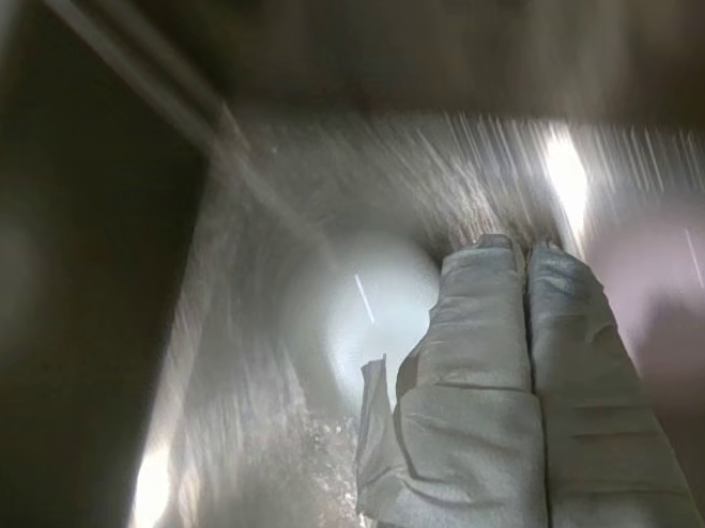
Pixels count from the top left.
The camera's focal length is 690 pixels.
Operator: Estimate the camera's range to the white bowl at (366, 313). Reply in plain English.
Robot: I'd say 20.1in.
Operator: Estimate the camera's range to the surface at (517, 205). Reply in plain English.
Robot: I'd say 19.5in.
Operator: Estimate the camera's range to the surface at (202, 139). Reply in plain English.
Robot: I'd say 23.0in.
Operator: Estimate the camera's range to the surface at (254, 261). Reply in plain English.
Robot: I'd say 21.9in.
